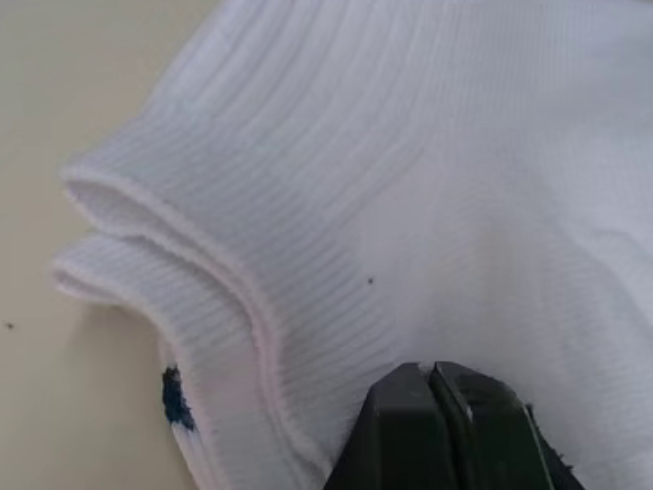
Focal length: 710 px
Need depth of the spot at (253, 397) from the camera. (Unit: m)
Maybe 0.090 m.
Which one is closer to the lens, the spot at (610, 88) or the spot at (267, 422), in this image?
Looks like the spot at (267, 422).
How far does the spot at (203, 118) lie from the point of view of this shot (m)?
I'd estimate 0.105 m.
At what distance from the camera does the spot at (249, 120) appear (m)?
The depth is 0.106 m.
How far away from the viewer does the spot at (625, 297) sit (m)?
Maybe 0.096 m.
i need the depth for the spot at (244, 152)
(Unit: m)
0.103 m.
